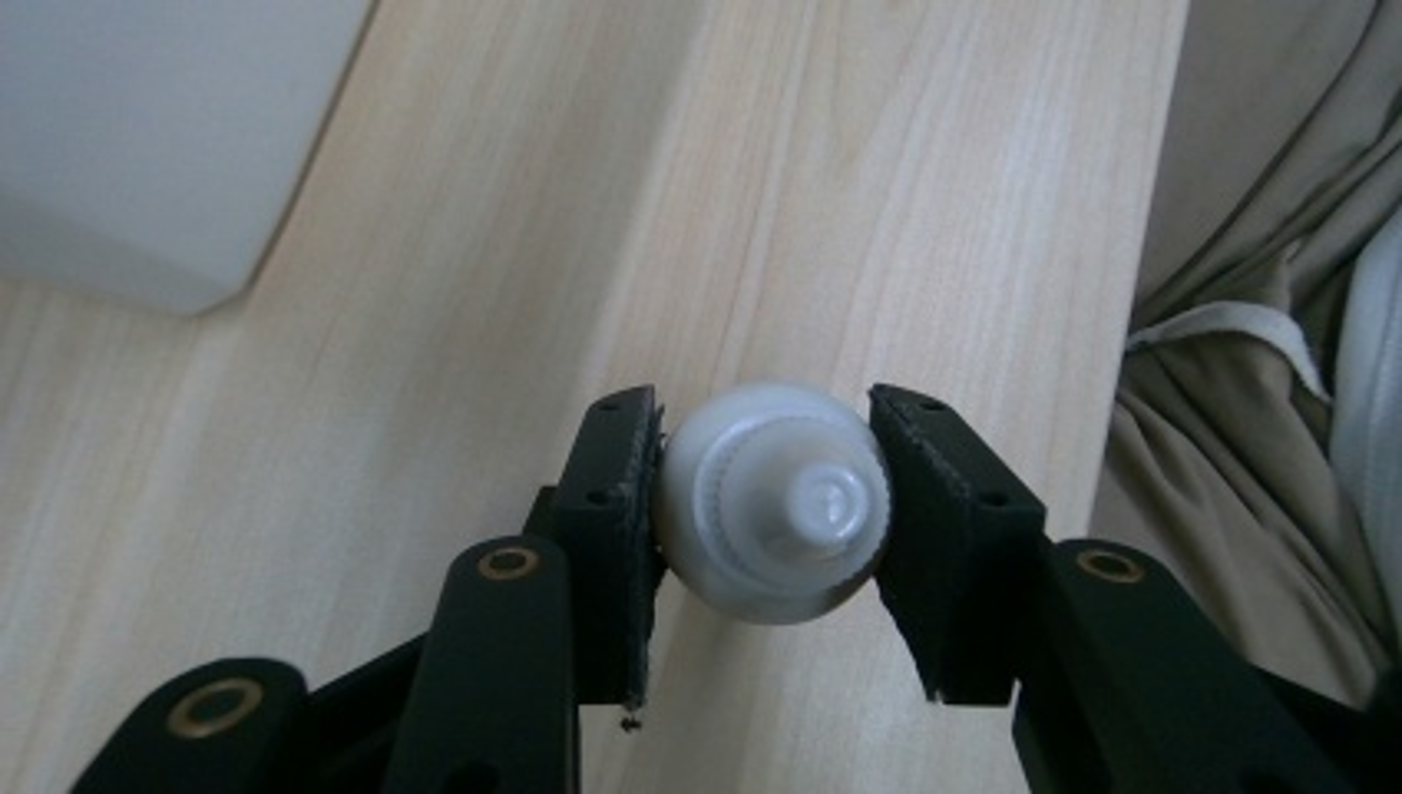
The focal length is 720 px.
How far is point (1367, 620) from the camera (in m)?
0.235
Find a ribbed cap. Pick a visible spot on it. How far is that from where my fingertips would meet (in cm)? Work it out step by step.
Where the fingertips would meet: at (762, 444), depth ≈ 11.4 cm
Ribbed cap: at (772, 524), depth ≈ 7.7 cm
Ahead = object depth − fingertip depth = 7.7 − 11.4 = -3.7 cm
Right of the fingertips ≈ -0.2 cm
Down from the fingertips ≈ 0.6 cm
Distance = √(ahead² + right² + down²) = √((-3.7)² + (-0.2)² + 0.6²) = 3.8 cm
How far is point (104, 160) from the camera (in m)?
0.099
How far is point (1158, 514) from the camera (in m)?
0.244
